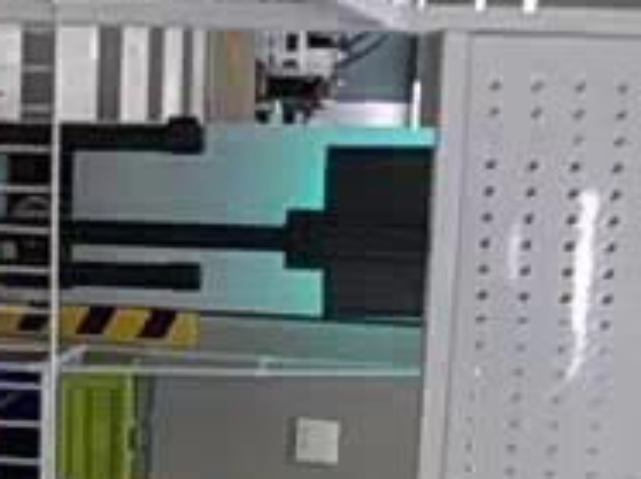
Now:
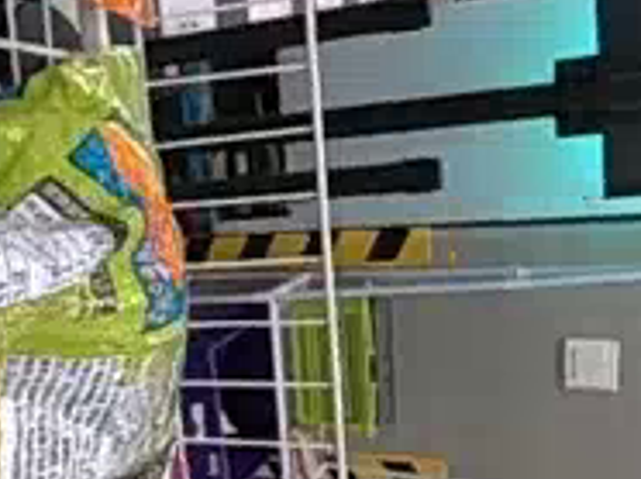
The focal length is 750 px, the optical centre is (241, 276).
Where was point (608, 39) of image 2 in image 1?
[330, 198]
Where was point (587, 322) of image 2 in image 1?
[316, 405]
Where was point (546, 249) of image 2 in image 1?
[290, 341]
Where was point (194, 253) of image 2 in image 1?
out of view
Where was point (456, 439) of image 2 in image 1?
out of view
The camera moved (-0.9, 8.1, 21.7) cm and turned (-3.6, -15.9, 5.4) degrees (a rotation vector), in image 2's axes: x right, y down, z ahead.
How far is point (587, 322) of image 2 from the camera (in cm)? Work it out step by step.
In image 1: (316, 405)
Lens distortion: small
With the camera's turn undone = (316, 405) rotated by (3.6, 15.9, -5.4) degrees = (547, 346)
Disparity in x = 547 - 587 = -40 px
Pixels from centre = 547 - 241 = 306 px
Depth = (focal length * move right - pixels from centre * move ahead) / disparity = (750 * (-0.9) - 306 * 21.7) / (-40) = (-675 - 6640.2) / (-40) = -7315.2 / (-40) = 182.9 cm
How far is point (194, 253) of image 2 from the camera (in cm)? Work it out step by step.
In image 1: out of view, so can't triangulate
Depth ≈ 215.3 cm
